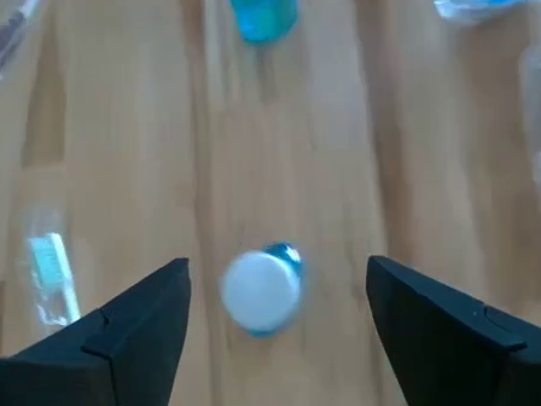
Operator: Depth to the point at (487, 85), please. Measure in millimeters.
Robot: The camera is 201 millimeters from the point at (487, 85).
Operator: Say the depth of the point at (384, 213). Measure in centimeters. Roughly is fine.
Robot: Estimated at 20 centimeters.
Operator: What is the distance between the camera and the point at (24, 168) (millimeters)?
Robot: Around 229 millimeters.
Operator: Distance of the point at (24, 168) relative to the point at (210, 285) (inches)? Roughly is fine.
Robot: About 5 inches.
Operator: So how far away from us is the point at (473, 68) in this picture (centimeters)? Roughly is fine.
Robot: Roughly 20 centimeters from the viewpoint.
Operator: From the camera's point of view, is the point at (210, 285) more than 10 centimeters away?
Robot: Yes.
